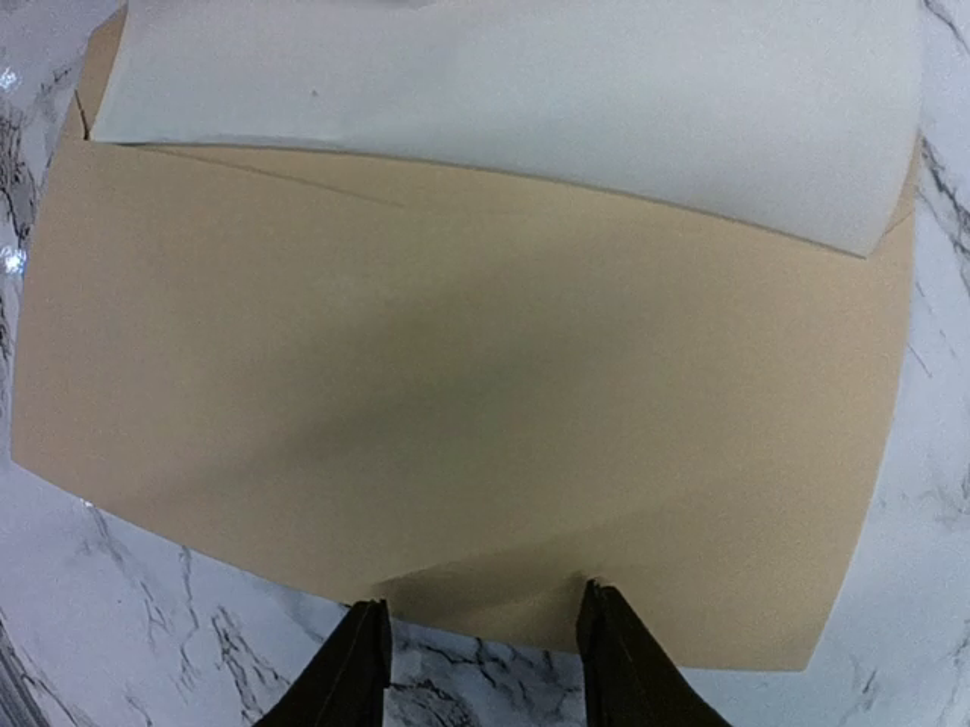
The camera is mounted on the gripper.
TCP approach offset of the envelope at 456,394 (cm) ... 2.4
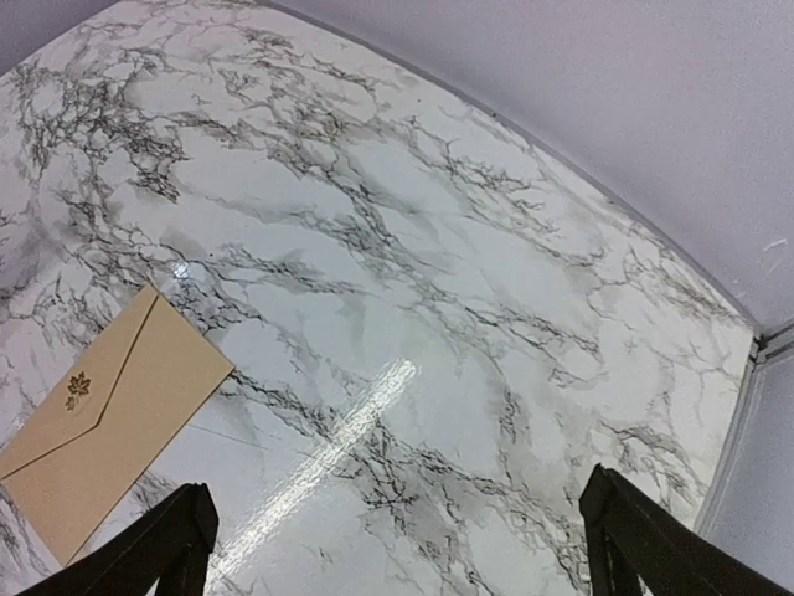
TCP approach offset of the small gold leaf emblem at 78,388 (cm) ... 15.5
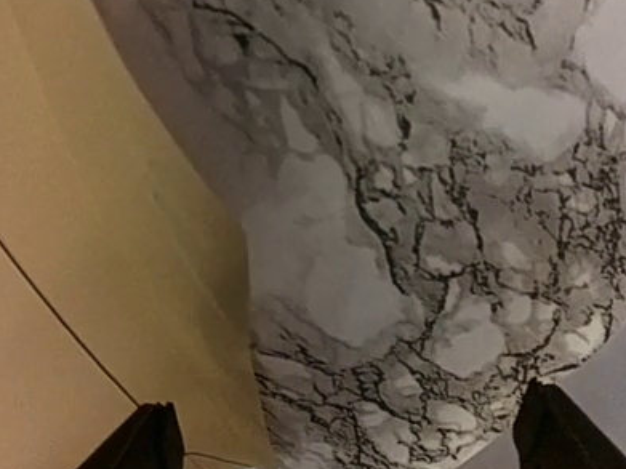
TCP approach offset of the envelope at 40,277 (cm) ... 3.4
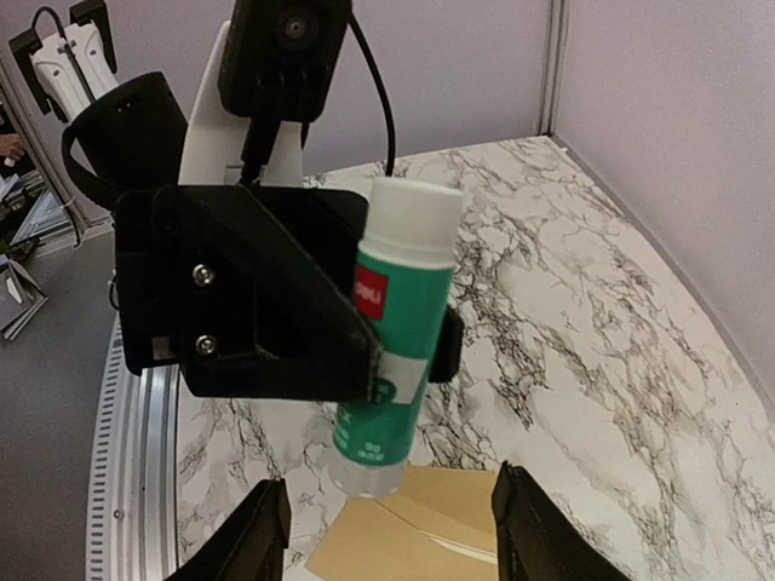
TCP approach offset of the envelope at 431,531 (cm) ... 14.6
